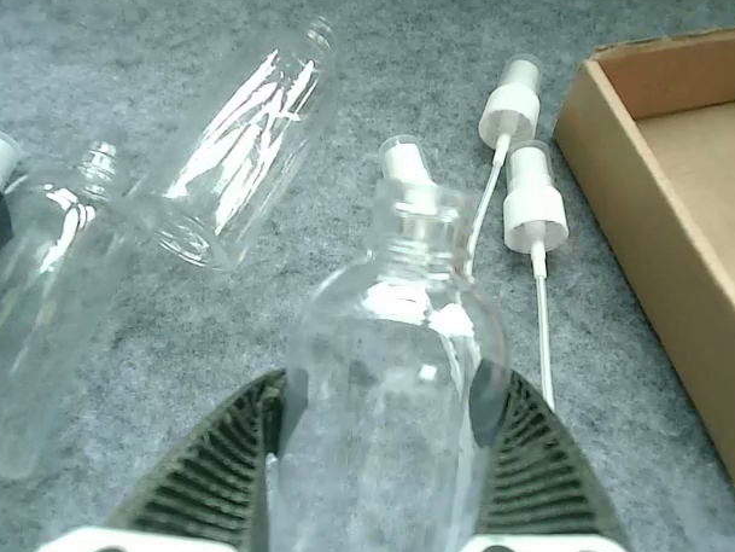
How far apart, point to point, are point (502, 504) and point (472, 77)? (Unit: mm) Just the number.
213
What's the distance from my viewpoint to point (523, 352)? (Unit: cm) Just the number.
19.3
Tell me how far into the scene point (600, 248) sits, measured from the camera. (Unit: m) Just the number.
0.214
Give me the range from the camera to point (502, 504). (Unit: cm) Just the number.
8.8
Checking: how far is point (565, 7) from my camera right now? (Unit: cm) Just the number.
27.9
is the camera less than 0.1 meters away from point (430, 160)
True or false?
false
